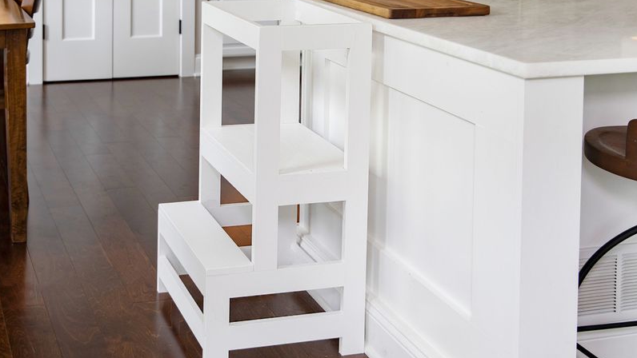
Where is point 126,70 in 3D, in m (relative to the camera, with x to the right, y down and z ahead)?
(-1.28, -0.72, 6.51)

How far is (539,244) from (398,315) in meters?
0.65

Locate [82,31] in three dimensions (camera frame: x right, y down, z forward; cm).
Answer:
(-153, -96, 635)

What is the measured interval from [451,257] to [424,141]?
0.92 ft

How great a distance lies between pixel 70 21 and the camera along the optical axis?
6294mm

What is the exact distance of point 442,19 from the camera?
2394 mm

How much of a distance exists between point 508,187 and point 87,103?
422 centimetres

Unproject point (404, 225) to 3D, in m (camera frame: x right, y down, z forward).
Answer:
(0.21, 0.11, 2.40)

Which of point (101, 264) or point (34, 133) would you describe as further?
point (34, 133)

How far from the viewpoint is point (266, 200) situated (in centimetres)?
234

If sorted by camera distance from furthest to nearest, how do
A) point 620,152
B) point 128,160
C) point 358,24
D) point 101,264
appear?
1. point 128,160
2. point 101,264
3. point 358,24
4. point 620,152

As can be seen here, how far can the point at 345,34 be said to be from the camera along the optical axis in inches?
91.2

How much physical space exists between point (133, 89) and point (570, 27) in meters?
4.34

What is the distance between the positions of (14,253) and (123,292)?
20.6 inches

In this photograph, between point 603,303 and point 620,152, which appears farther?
point 603,303

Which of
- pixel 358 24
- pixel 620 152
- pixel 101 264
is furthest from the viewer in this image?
pixel 101 264

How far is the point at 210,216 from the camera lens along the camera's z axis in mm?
2783

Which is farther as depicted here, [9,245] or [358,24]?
[9,245]

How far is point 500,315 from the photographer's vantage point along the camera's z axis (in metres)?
1.95

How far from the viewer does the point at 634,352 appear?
2395 mm

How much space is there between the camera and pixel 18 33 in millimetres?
3208

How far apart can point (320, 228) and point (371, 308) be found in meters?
0.45

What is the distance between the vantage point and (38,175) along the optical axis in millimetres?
4149
